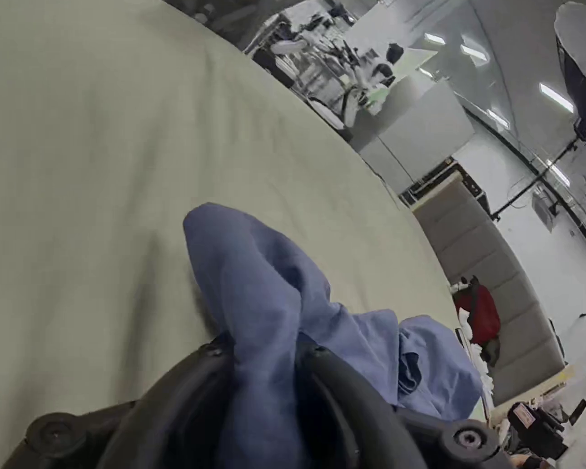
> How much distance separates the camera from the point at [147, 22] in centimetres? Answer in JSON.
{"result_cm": 33.3}
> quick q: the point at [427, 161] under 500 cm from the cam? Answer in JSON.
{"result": true}
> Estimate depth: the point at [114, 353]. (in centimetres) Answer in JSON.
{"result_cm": 8.9}
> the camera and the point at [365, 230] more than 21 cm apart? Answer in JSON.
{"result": true}
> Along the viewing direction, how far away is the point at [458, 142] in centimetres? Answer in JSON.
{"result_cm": 300.0}
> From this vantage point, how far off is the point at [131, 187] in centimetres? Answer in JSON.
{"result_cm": 14.5}
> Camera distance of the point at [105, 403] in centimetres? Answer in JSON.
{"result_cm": 7.4}
